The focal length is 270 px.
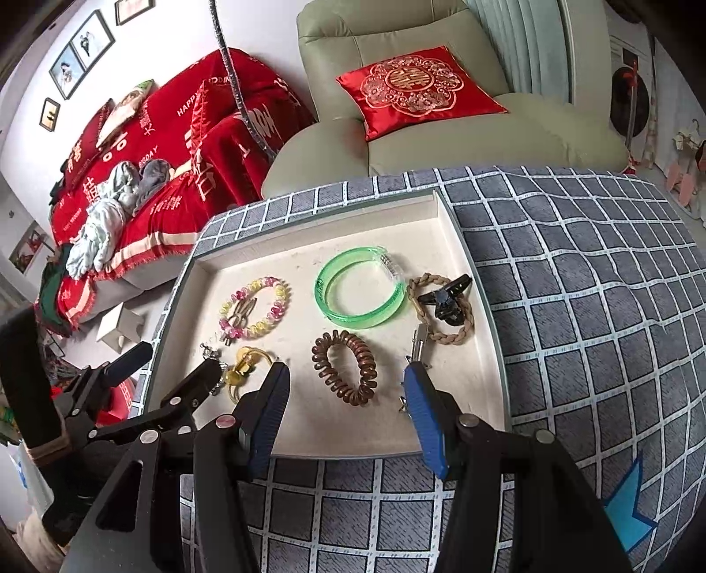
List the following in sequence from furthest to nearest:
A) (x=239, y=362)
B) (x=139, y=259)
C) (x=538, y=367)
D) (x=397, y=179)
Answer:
(x=139, y=259) > (x=397, y=179) > (x=239, y=362) > (x=538, y=367)

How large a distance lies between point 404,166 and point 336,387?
0.477m

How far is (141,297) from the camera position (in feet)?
4.711

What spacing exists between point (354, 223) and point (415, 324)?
0.400 ft

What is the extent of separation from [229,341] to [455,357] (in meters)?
0.199

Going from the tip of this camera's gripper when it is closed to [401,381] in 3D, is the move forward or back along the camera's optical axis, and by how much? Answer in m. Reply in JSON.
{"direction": "forward", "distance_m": 0.049}

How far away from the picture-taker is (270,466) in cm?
17.0

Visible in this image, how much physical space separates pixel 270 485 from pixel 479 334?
0.611ft

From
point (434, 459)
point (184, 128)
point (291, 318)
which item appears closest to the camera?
point (434, 459)

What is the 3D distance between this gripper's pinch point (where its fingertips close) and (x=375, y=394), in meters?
0.059

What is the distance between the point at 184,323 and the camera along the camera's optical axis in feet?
0.881

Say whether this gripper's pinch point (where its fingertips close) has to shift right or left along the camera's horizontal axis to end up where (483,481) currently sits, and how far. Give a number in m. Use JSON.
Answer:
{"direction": "right", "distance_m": 0.034}

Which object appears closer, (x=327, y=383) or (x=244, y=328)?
(x=327, y=383)

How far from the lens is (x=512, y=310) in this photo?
0.590 ft

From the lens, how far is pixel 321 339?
0.647ft

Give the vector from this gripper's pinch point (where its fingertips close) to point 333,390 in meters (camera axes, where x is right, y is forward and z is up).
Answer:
(-0.009, 0.051, -0.025)

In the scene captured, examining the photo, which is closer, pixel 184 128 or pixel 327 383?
pixel 327 383

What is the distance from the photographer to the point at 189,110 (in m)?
0.965

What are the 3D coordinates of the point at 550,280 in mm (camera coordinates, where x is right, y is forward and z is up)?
(170, 179, 17)

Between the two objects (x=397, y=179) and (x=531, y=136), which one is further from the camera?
(x=531, y=136)

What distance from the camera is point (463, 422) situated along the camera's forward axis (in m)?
0.075

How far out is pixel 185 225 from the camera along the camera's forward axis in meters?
0.838

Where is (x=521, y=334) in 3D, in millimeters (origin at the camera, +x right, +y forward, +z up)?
(129, 167, -24)

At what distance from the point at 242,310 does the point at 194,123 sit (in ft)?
3.025

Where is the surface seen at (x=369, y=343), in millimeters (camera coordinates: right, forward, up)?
(18, 201, -31)

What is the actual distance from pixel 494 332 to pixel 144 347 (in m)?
0.270

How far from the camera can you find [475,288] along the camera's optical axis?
17.1 cm
